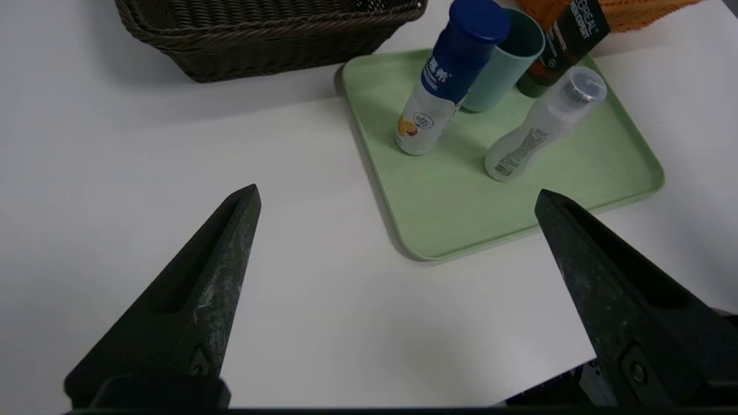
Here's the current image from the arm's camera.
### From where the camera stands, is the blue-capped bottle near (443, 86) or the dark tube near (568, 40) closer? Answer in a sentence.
Of the dark tube near (568, 40) and the blue-capped bottle near (443, 86), the one nearer the lens is the blue-capped bottle.

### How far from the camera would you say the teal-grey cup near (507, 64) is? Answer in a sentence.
The distance between the lens and the teal-grey cup near (507, 64) is 38.8 cm.

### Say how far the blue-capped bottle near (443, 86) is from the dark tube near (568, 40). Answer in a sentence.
In the real scene, the blue-capped bottle near (443, 86) and the dark tube near (568, 40) are separated by 21.7 cm, point to point.

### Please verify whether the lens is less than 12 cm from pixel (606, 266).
Yes

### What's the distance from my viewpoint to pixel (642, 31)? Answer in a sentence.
Judging by eye, pixel (642, 31) is 61.1 cm from the camera.

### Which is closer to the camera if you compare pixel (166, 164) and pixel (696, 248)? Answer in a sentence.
Of pixel (166, 164) and pixel (696, 248), nearest the camera position is pixel (166, 164).

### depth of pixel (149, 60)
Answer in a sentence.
From where the picture was taken, pixel (149, 60) is about 41.9 cm away.

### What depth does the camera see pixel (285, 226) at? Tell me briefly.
Pixel (285, 226) lies at roughly 37.5 cm from the camera.

